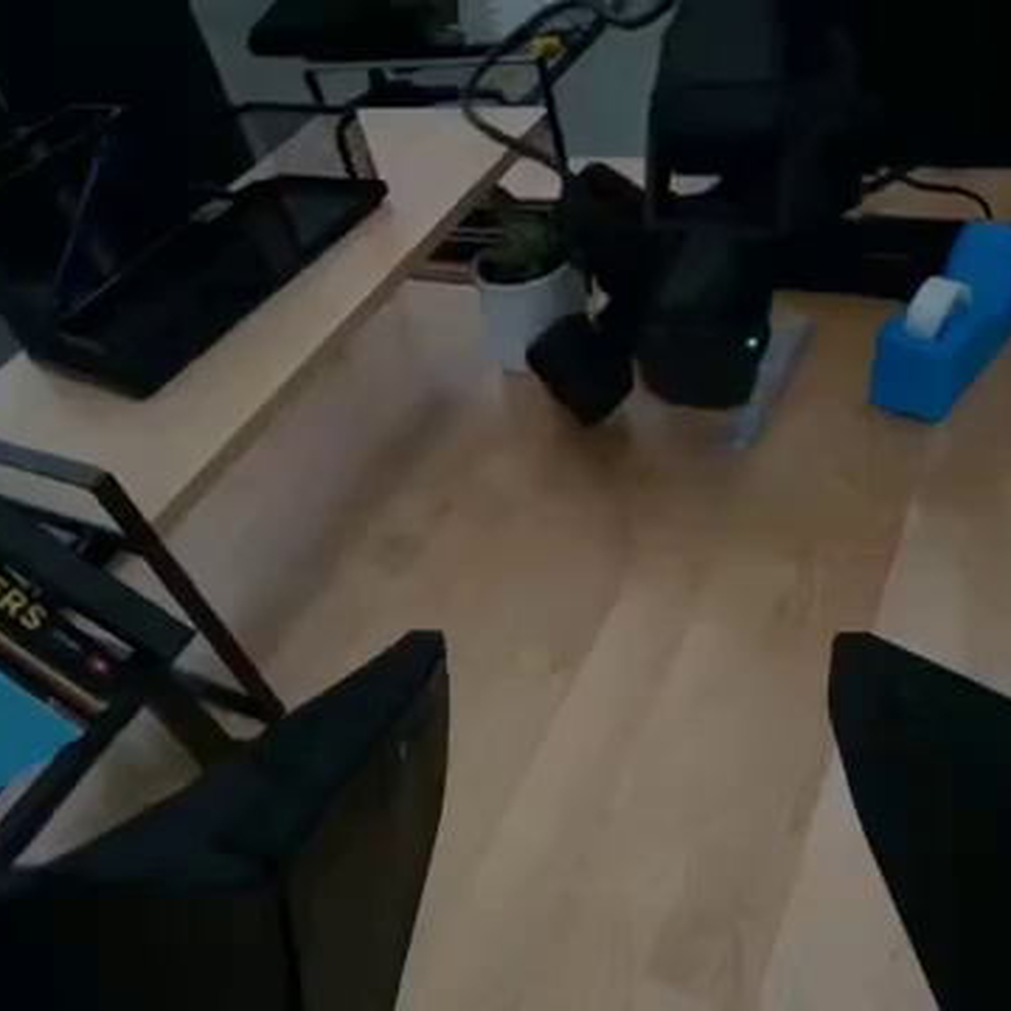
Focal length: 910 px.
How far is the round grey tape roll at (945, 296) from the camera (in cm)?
54.1
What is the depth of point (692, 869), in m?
0.386
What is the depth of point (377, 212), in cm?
54.2
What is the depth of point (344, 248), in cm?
51.9
